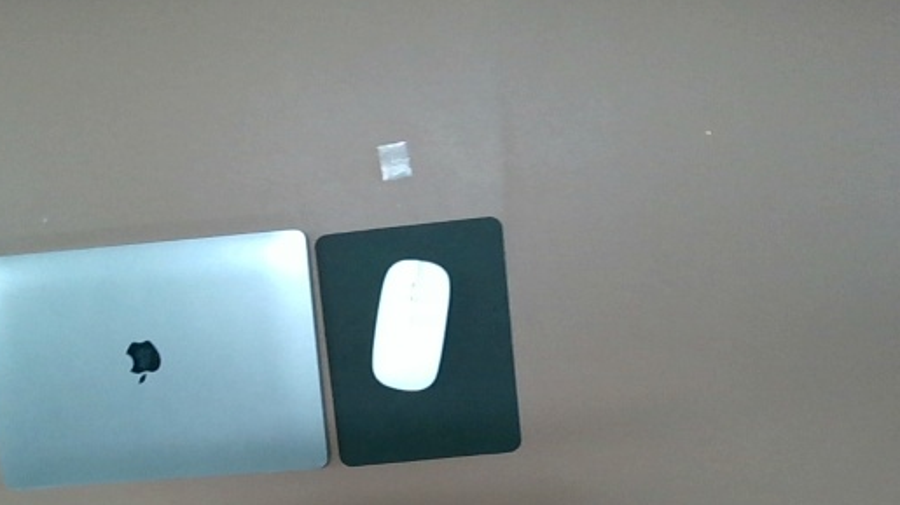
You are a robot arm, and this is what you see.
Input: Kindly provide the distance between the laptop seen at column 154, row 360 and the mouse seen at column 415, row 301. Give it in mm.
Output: It's about 235 millimeters.
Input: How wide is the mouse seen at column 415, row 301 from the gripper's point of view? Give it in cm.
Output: Somewhere near 6.0 centimeters.
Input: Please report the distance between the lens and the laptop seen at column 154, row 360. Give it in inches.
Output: The laptop seen at column 154, row 360 sits about 23.4 inches away.
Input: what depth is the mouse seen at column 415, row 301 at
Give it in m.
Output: Somewhere near 0.580 meters.
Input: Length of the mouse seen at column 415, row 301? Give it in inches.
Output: About 4.5 inches.
